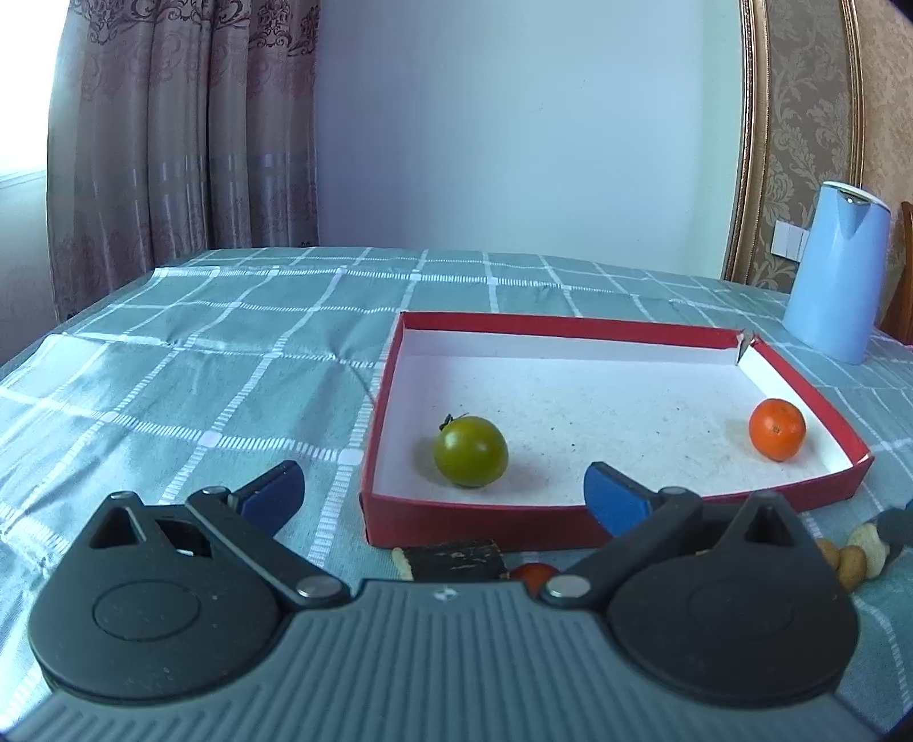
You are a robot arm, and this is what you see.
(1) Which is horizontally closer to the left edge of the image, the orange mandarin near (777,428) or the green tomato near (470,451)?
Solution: the green tomato
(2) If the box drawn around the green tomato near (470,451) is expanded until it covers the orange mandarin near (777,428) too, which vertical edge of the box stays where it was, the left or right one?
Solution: left
